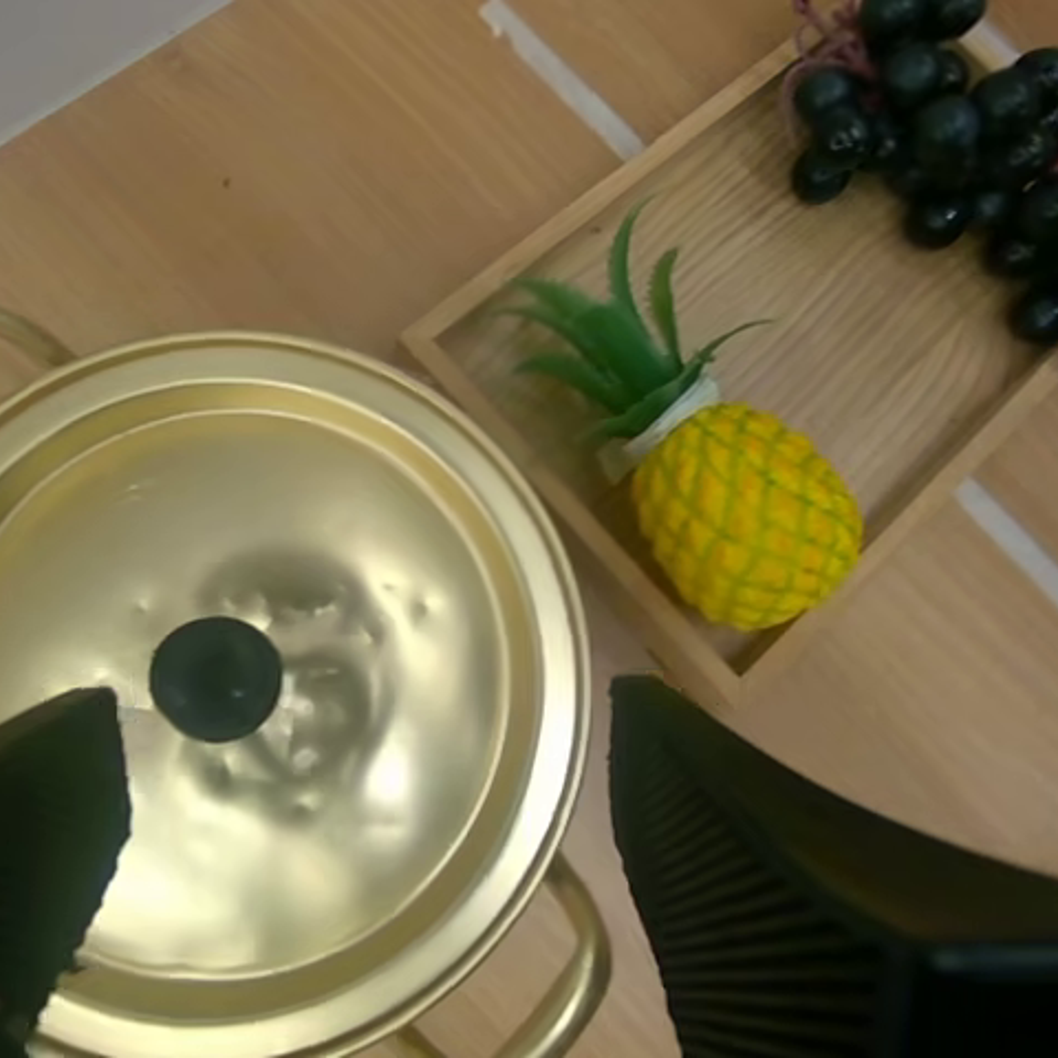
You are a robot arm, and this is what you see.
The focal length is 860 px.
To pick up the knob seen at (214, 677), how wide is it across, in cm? approx. 3 cm
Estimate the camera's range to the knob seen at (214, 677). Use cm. approx. 17 cm
